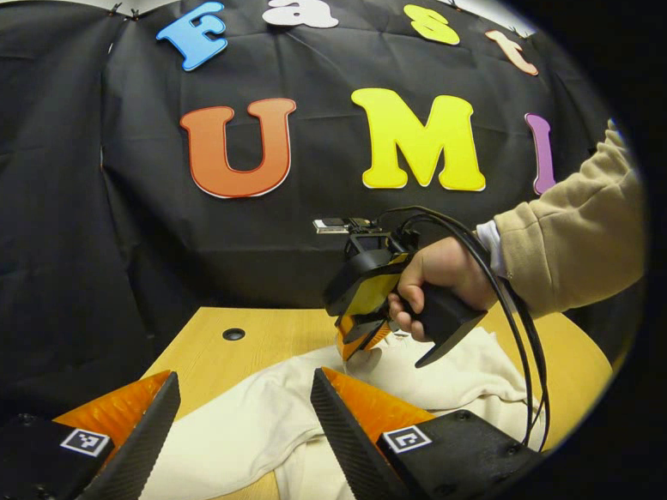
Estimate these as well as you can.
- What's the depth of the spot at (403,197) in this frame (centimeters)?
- 65.7 cm
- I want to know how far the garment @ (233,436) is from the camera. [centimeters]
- 27.4 cm
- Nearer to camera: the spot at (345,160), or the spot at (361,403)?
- The spot at (361,403)
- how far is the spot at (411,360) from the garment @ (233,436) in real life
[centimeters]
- 32.4 cm
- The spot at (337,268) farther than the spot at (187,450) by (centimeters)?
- 46.0 cm
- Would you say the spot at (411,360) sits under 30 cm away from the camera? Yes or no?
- No
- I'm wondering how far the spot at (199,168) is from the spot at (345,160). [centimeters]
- 36.9 cm
